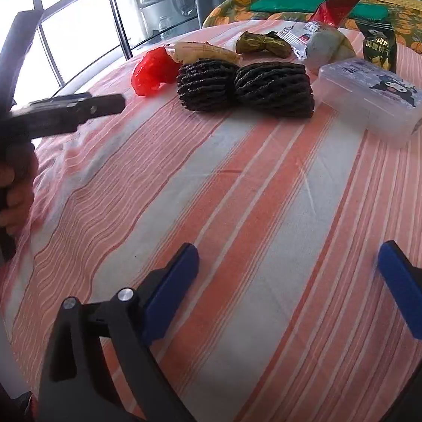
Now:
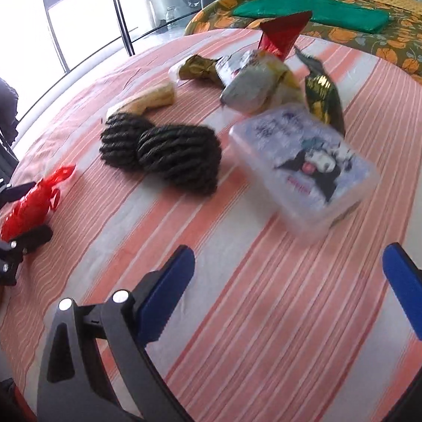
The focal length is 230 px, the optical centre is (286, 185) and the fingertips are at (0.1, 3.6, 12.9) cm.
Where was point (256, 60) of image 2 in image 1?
[323, 27]
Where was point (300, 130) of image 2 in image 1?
[373, 71]
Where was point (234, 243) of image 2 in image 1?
[344, 149]
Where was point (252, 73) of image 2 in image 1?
[323, 34]
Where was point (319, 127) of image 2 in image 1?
[384, 71]
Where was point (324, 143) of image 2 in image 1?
[393, 79]
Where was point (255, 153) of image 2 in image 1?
[350, 81]
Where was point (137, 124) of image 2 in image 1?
[227, 64]
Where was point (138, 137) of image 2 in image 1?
[235, 72]
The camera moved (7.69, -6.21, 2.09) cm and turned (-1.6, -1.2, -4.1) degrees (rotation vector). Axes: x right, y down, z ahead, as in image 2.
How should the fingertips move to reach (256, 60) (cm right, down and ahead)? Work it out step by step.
Same point in image 1: (323, 27)
Lens distortion: too large to triangulate
Depth by eye ≈ 16.3 cm
Right of the camera ≈ -2.4 cm
Down from the camera ≈ -10.0 cm
Offset = (right, down, depth) - fingertips = (-2.4, -10.0, 16.3) - (0.1, 3.6, 12.9) = (-2.5, -13.6, 3.4) cm
Between the fingers? no
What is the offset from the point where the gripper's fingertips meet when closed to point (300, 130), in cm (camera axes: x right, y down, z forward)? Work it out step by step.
Same point in image 1: (373, 71)
Lens distortion: too large to triangulate
Depth by eye ≈ 14.6 cm
Right of the camera = (x - centre x) · depth / focal length = (300 - 286) · 14.6 / 230 = 0.9 cm
Down from the camera = (y - centre y) · depth / focal length = (130 - 185) · 14.6 / 230 = -3.5 cm
Offset = (right, down, depth) - fingertips = (0.9, -3.5, 14.6) - (0.1, 3.6, 12.9) = (0.8, -7.1, 1.7) cm
Between the fingers? no
